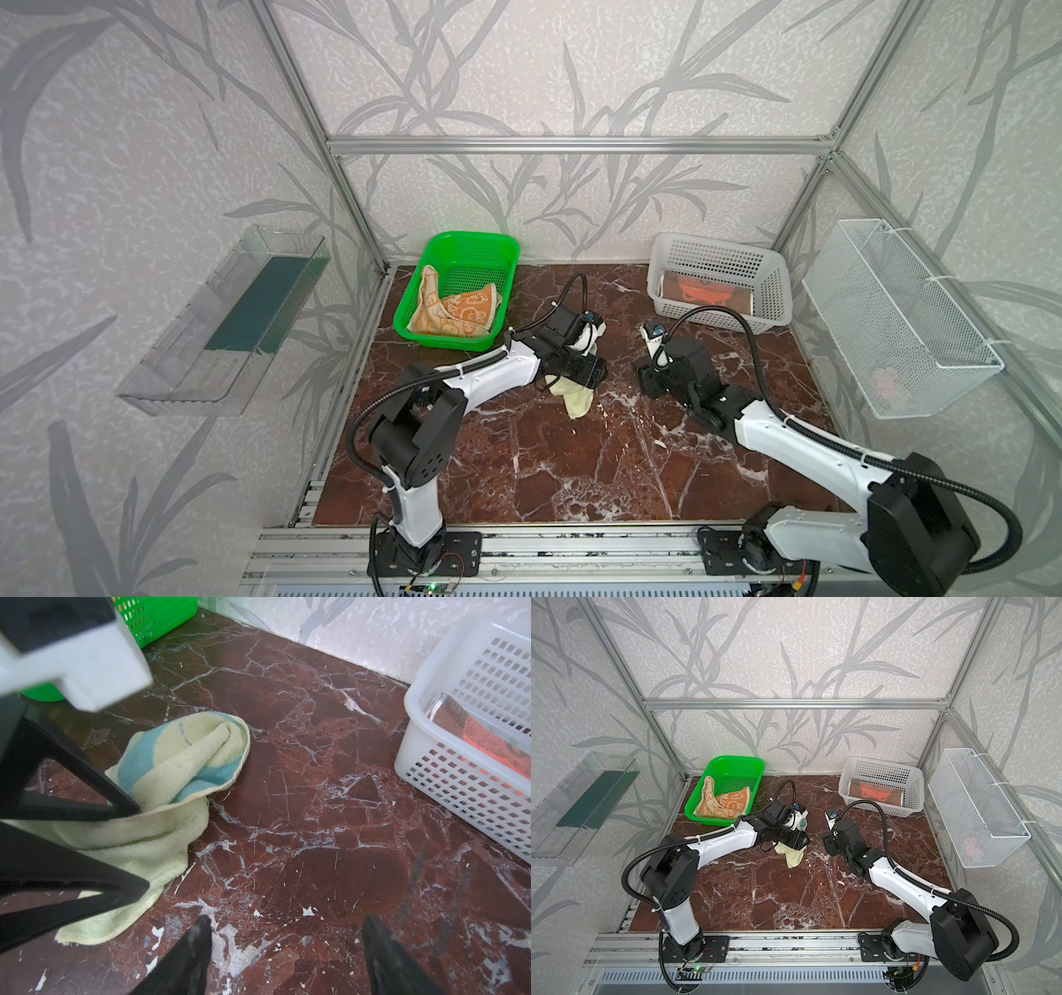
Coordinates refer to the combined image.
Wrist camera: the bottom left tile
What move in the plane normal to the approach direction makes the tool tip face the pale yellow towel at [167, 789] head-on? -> left by 10.1 centimetres, then up by 0.4 centimetres
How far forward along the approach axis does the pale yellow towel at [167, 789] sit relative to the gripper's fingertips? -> 11.9 centimetres
